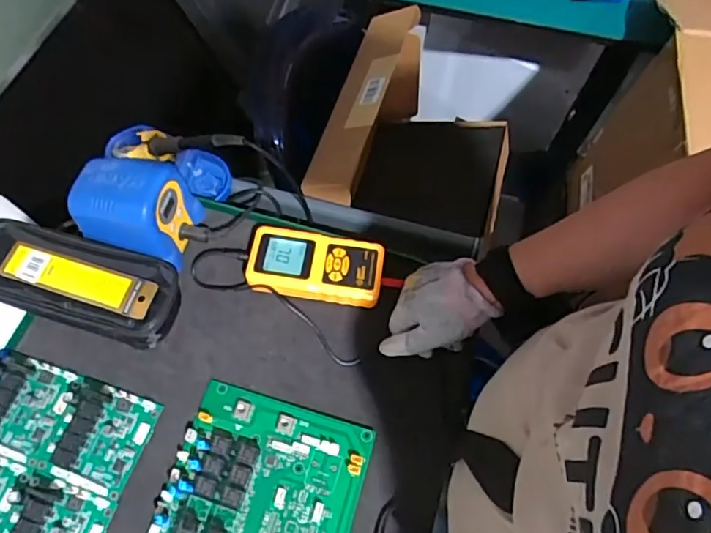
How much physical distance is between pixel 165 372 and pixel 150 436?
0.216ft

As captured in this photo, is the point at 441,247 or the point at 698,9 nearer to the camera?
the point at 441,247

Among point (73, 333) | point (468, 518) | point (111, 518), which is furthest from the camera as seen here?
point (73, 333)

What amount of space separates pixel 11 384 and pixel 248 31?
2.529 feet

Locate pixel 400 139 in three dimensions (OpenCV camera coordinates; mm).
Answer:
(80, -233, 1000)

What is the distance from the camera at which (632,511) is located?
0.219m

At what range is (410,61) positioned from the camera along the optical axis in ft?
2.990

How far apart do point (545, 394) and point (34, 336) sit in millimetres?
517

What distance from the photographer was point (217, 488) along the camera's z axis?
1.587 feet

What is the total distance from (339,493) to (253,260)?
0.245 meters

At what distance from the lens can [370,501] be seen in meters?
0.490

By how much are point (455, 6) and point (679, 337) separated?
842 mm

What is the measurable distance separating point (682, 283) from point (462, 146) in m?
0.790

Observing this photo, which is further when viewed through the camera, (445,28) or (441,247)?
(445,28)

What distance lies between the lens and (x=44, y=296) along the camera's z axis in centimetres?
53.0

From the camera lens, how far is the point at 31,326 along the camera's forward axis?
0.570 metres

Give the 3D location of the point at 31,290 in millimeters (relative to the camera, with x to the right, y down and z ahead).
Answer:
(-332, 24, 531)

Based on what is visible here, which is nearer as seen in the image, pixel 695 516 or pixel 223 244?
pixel 695 516

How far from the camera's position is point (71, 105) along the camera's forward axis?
108.0cm

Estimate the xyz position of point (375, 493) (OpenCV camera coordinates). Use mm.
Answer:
(17, 205, 492)

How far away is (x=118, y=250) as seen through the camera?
1.828 feet

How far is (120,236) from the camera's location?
1.787ft

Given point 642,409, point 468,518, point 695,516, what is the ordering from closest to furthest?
1. point 695,516
2. point 642,409
3. point 468,518
